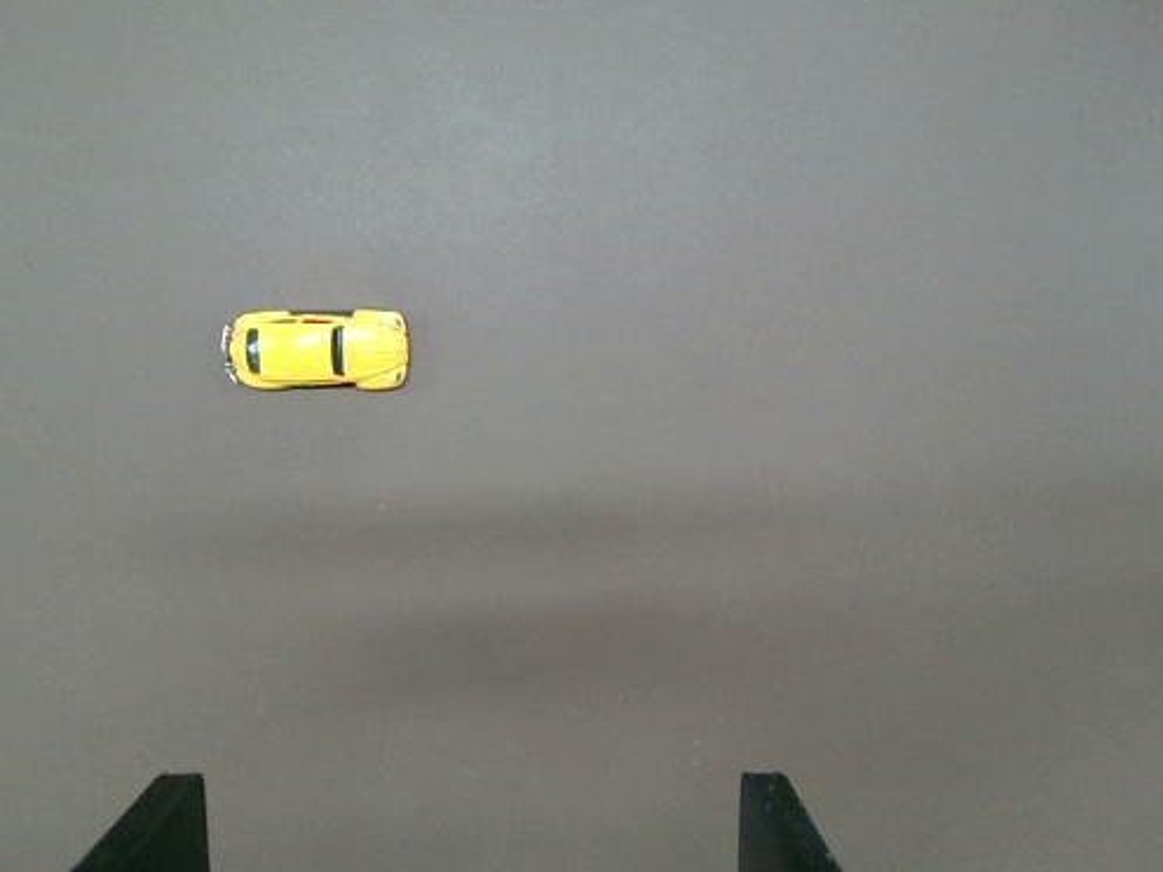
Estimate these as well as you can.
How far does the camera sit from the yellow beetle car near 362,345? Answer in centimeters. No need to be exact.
53 centimeters
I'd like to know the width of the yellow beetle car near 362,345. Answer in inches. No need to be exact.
2 inches
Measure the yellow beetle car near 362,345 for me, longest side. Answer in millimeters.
108 millimeters
